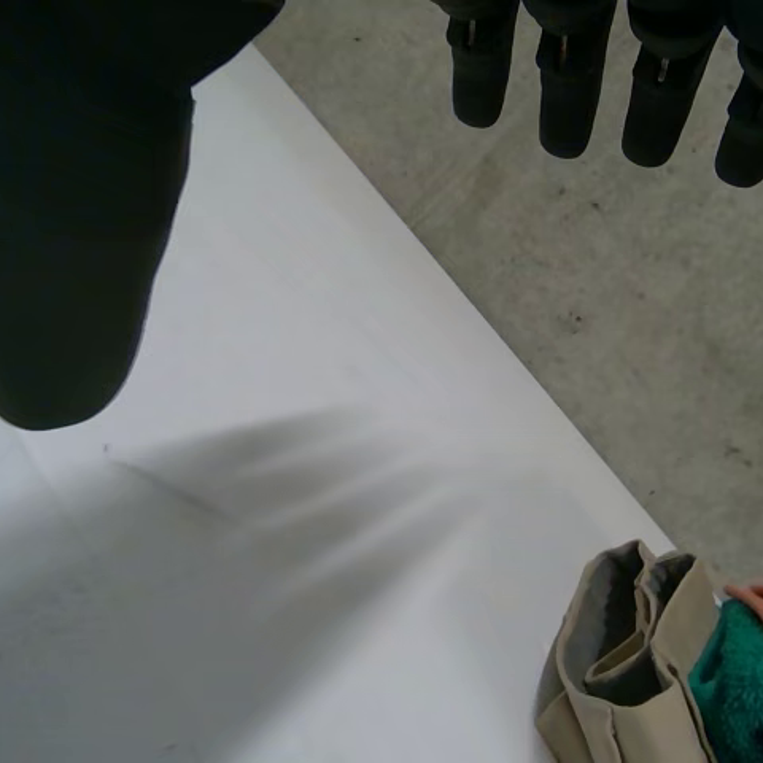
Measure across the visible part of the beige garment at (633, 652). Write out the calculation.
Actual size ≈ 6.9 cm
Endpoints: (553, 650), (699, 655)
Apparent size = √((699 − 553)² + (655 − 650)²) = 146 px
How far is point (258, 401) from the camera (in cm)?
27.8
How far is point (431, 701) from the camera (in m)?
0.230
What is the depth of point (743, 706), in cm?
23.8
